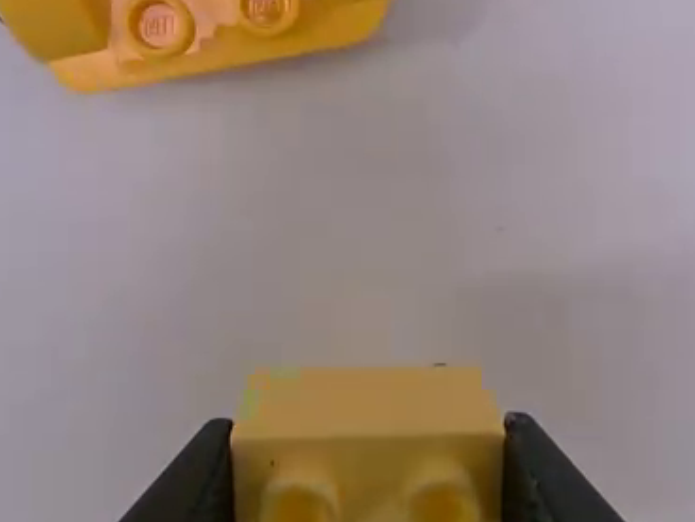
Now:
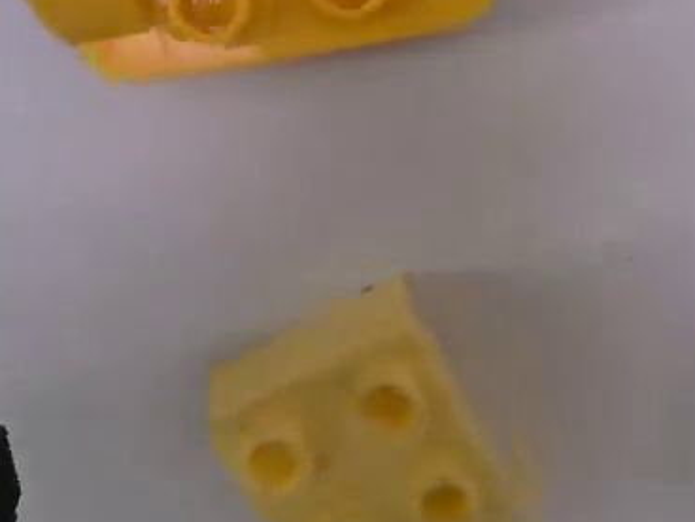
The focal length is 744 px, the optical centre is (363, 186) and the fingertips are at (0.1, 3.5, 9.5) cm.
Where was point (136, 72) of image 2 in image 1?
[94, 83]
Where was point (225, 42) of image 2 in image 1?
[169, 58]
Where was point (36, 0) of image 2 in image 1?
[18, 32]
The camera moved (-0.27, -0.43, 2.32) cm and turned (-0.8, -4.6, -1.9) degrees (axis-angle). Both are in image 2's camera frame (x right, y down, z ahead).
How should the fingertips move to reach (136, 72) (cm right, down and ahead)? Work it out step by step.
Same point in image 1: (94, 83)
Lens distortion: small
Corrected for the turn = (94, 83) rotated by (0.8, 4.6, 1.9) degrees = (163, 67)
Disparity in x = 163 − 136 = 27 px
Pixels from centre = 163 − 363 = -200 px
Depth = (focal length × move right − pixels from centre × move ahead) ÷ disparity = (744 × (-0.27) − (-200) × 2.32) ÷ 27 = (-200.88 − (-464)) ÷ 27 = 263.12 ÷ 27 = 9.7 cm
Right of the camera = (x − centre x) × depth ÷ focal length = (136 − 363) × 9.7 ÷ 744 = -3.0 cm
Down from the camera = (y − centre y) × depth ÷ focal length = (72 − 186) × 9.7 ÷ 744 = -1.5 cm
From the fingertips = (right, down, depth) − fingertips = (-3.0, -1.5, 9.7) − (0.1, 3.5, 9.5) = (-3.1, -5.0, 0.2) cm
Would the fingertips close on that exact spot? no
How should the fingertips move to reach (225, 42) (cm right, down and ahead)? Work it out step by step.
Same point in image 1: (169, 58)
Lens distortion: small
Corrected for the turn = (169, 58) rotated by (0.8, 4.6, 1.9) degrees = (236, 44)
Disparity in x = 236 − 225 = 11 px
Pixels from centre = 236 − 363 = -127 px
Depth = (focal length × move right − pixels from centre × move ahead) ÷ disparity = (744 × (-0.27) − (-127) × 2.32) ÷ 11 = (-200.88 − (-294.64)) ÷ 11 = 93.76 ÷ 11 = 8.5 cm
Right of the camera = (x − centre x) × depth ÷ focal length = (225 − 363) × 8.5 ÷ 744 = -1.6 cm
Down from the camera = (y − centre y) × depth ÷ focal length = (42 − 186) × 8.5 ÷ 744 = -1.6 cm
From the fingertips = (right, down, depth) − fingertips = (-1.6, -1.6, 8.5) − (0.1, 3.5, 9.5) = (-1.7, -5.1, -1.0) cm
Would the fingertips close on that exact spot? no
